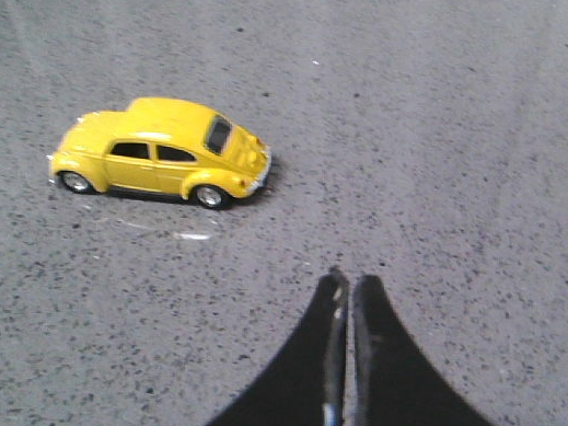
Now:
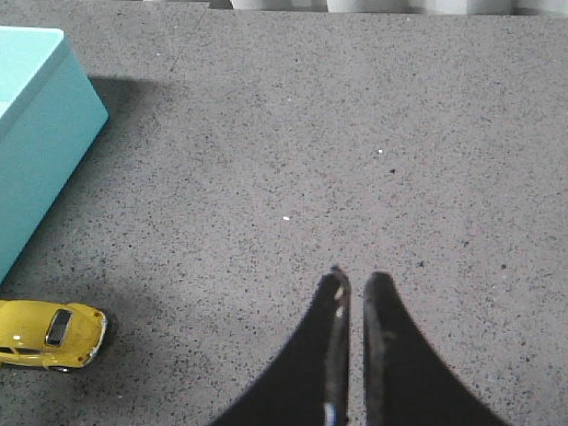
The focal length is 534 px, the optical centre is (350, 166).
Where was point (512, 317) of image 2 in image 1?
[363, 130]
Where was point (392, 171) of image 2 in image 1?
[241, 30]
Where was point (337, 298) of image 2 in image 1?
on the gripper
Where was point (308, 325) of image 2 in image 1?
on the gripper
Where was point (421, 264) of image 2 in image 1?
[266, 94]
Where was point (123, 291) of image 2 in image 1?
out of view
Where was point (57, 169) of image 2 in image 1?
out of view
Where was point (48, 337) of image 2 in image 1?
out of view
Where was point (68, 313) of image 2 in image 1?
out of view
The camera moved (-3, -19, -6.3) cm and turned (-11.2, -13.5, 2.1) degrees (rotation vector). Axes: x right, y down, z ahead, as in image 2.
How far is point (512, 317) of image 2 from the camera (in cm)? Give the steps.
In image 1: (363, 130)
Lens distortion: small
Corrected for the turn = (363, 130) rotated by (11.2, 13.5, -2.1) degrees = (492, 16)
Parallax in y = 16 - 317 = -301 px
Pixels from centre = 16 - 166 = -150 px
Depth = (focal length · move down - pixels from centre · move ahead) / parallax = (534 · (-19) - (-150) · (-6.3)) / (-301) = (-10146 - 945) / (-301) = -11091 / (-301) = 36.8 cm
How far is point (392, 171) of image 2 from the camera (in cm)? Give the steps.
In image 1: (241, 30)
Lens distortion: small
Corrected for the turn = (241, 30) rotated by (11.2, 13.5, -2.1) degrees = (358, -82)
Parallax in y = -82 - 171 = -253 px
Pixels from centre = -82 - 166 = -248 px
Depth = (focal length · move down - pixels from centre · move ahead) / parallax = (534 · (-19) - (-248) · (-6.3)) / (-253) = (-10146 - 1562.4) / (-253) = -11708.4 / (-253) = 46.3 cm
